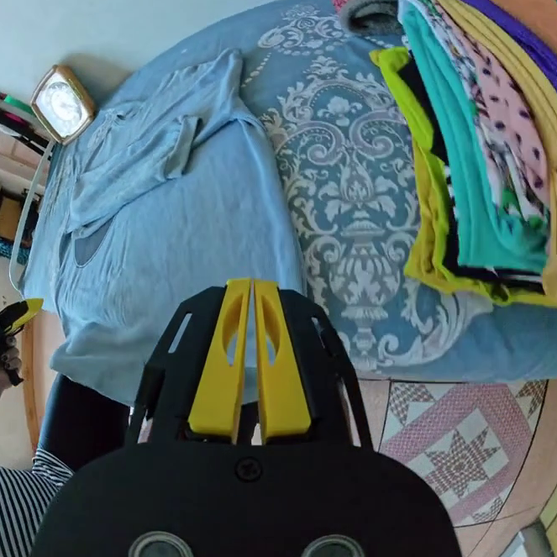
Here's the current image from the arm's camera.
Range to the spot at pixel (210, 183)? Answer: 16.4 in
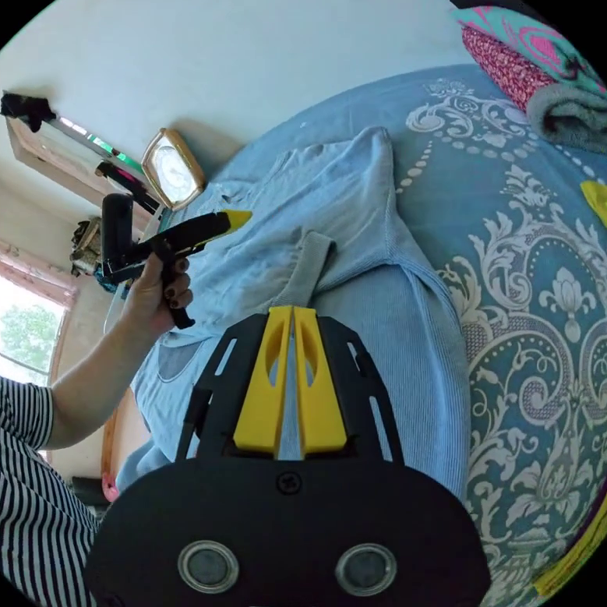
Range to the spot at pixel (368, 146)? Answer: 14.1 in
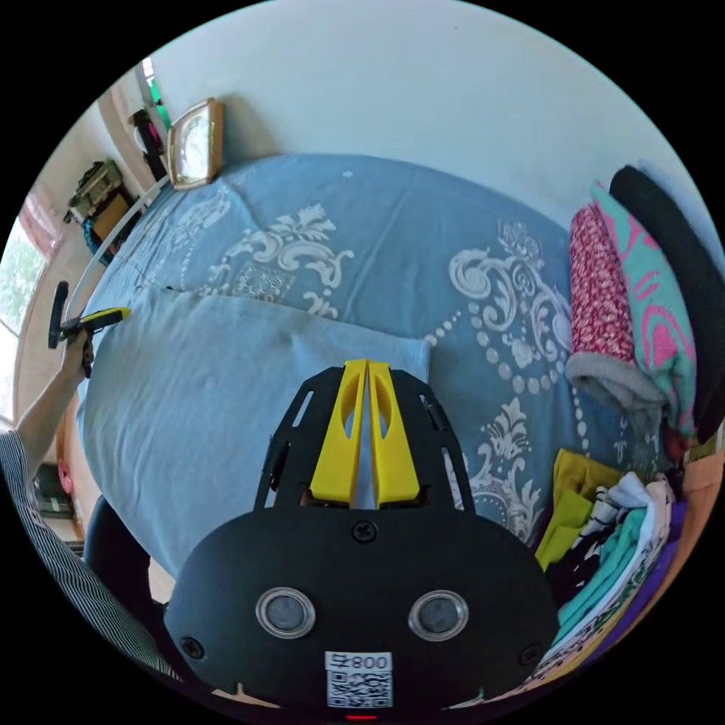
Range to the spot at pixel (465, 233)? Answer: 14.0 in
